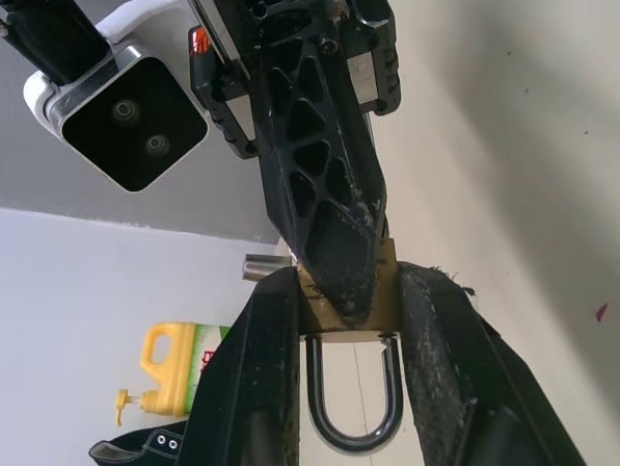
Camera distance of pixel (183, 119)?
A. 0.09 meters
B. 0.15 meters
B
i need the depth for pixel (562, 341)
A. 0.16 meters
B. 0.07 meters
A
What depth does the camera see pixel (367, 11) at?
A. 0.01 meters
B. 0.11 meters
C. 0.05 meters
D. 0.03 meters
B
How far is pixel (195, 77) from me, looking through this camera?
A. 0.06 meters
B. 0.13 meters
B
